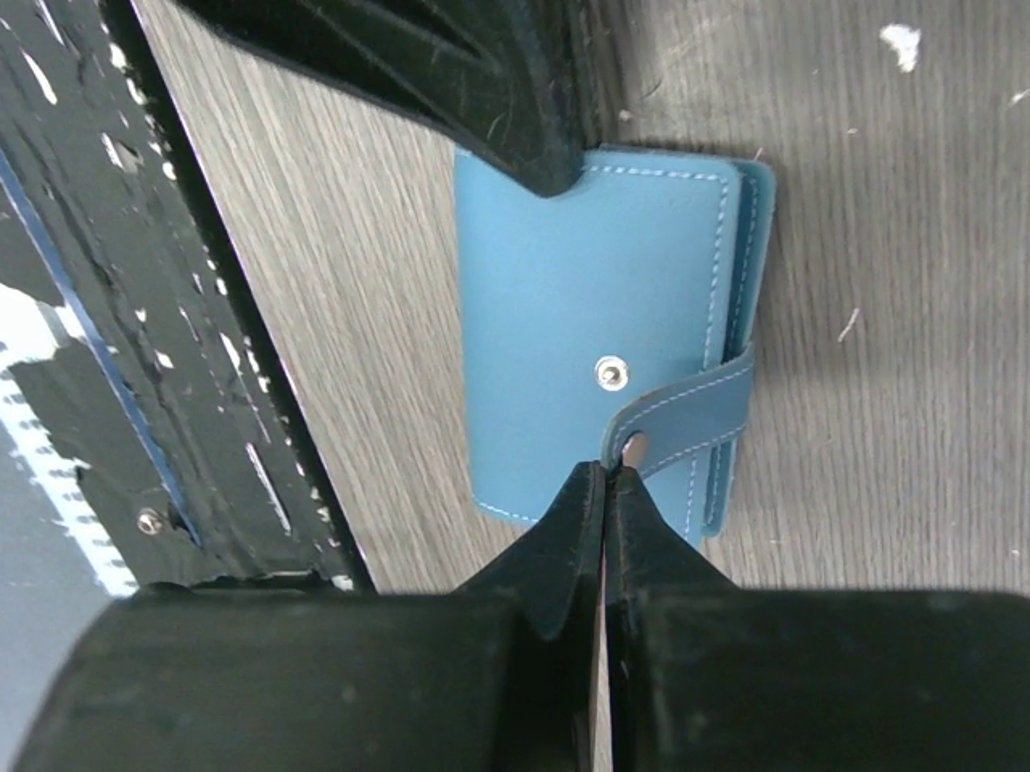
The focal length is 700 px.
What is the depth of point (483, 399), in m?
0.188
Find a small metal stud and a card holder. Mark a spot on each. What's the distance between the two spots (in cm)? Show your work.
Small metal stud: at (612, 370), depth ≈ 17.1 cm
Card holder: at (607, 269), depth ≈ 16.2 cm
Offset across the image ≈ 2.3 cm
Depth offset = 17.1 - 16.2 = 0.9 cm
Total distance = √(offset across the image² + depth offset²) = √(2.3² + 0.9²) = 2.5 cm
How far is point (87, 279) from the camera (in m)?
0.227
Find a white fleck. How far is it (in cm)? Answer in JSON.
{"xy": [902, 36], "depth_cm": 14.8}
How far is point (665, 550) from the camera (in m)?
0.094
